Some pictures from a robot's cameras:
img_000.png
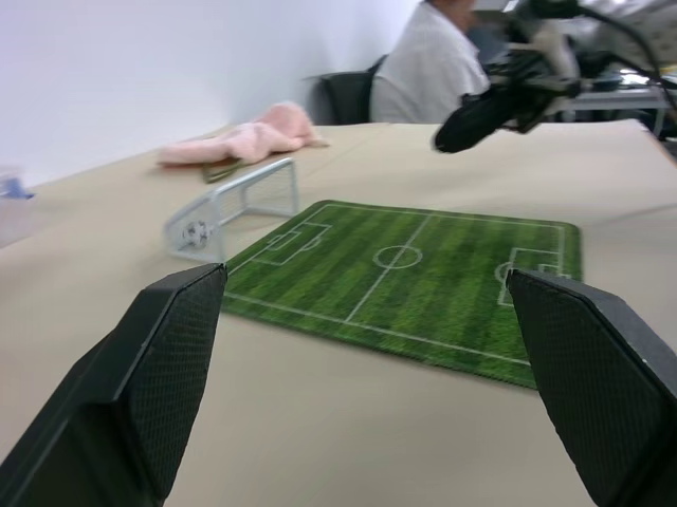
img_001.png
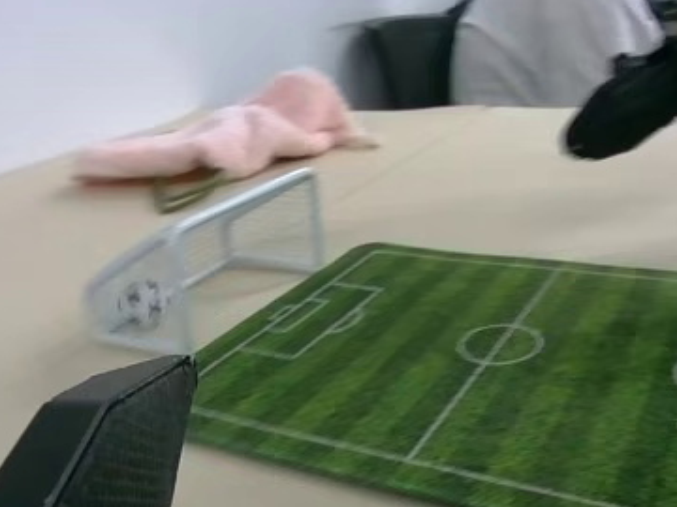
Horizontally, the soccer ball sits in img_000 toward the left.
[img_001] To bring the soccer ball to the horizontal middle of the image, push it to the right.
